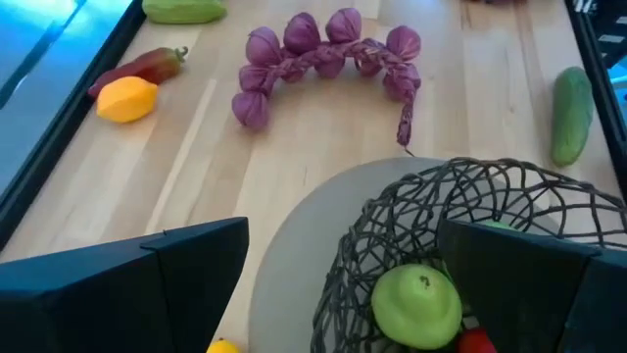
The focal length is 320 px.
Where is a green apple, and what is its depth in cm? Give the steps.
Pixel: (416, 303)
Endpoints: (373, 291), (460, 320)
Size in pixels = sqrt((460 - 373)^2 + (320 - 291)^2) = 92 px
Real size: about 7.4 cm
Distance = focal length * real size / size in pixels = 320 * 7.4 / 92 = 25.7 cm
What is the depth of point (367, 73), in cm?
45.8
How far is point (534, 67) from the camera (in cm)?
48.7
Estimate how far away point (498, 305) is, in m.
0.085
